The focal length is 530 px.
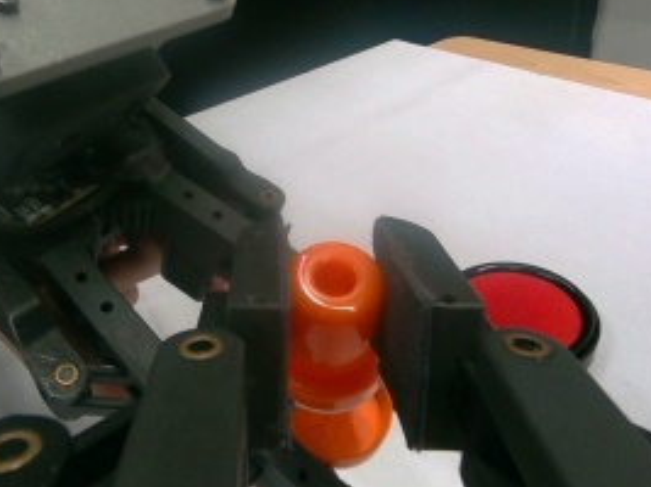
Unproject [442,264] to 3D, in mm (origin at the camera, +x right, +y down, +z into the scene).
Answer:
(17, 3, 80)

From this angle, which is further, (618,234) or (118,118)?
(618,234)

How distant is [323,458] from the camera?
10.9 cm

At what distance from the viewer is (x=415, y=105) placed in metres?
0.465

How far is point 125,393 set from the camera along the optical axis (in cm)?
12.1

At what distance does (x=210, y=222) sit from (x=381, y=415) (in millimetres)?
69

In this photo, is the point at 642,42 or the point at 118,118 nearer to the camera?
the point at 118,118

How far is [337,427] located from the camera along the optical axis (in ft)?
0.337

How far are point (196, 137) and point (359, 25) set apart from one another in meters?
0.781

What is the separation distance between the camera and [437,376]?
0.071 meters

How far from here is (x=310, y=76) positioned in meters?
0.557

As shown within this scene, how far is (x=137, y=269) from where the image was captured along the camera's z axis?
0.179 m

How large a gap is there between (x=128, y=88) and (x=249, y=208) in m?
0.055

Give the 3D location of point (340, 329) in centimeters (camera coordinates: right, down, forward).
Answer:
(0.2, 1.4, 8.4)

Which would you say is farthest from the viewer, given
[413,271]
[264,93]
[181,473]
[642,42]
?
[642,42]

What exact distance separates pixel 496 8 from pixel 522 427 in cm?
118.4

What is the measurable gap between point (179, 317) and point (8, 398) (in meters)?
0.092

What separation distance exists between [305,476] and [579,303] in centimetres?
17.7

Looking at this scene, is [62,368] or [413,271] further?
[62,368]

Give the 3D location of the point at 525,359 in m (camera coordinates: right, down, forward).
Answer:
(0.024, 0.014, 0.066)

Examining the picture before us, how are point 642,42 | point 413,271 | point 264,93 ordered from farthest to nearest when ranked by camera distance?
point 642,42 → point 264,93 → point 413,271

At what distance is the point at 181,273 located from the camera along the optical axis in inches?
6.87

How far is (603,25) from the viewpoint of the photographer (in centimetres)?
164.4
